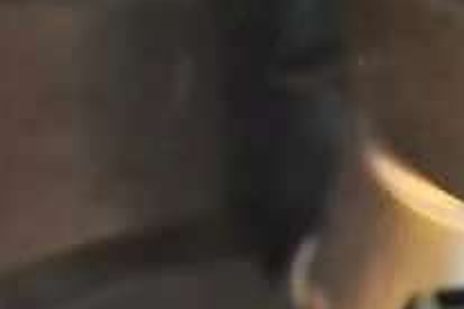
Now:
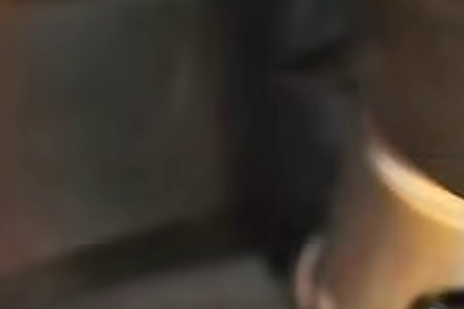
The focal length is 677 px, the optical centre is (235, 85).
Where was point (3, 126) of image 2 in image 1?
moved
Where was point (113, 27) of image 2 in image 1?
moved
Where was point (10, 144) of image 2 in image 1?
moved
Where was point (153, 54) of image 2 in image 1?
moved
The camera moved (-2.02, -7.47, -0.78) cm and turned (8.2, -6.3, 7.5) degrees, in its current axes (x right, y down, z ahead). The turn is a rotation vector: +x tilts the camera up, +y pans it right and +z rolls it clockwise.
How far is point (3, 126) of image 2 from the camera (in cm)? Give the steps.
Match in image 1: it moved, so can't triangulate
Depth by eye ≈ 8.6 cm
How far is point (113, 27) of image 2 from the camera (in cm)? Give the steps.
Match in image 1: it moved, so can't triangulate
Depth by eye ≈ 8.6 cm
